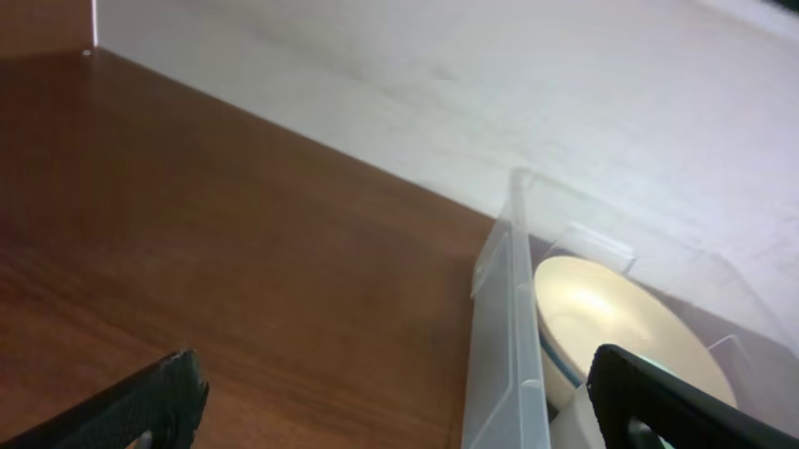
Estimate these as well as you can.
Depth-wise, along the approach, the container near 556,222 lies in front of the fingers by 36.9 cm.
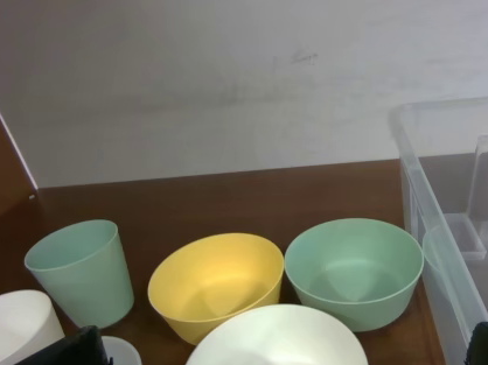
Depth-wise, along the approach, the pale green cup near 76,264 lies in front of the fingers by 18.3 cm.
